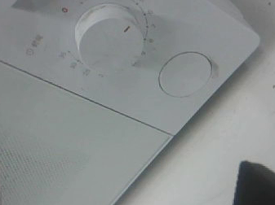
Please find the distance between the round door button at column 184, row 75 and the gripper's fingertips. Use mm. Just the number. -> 155
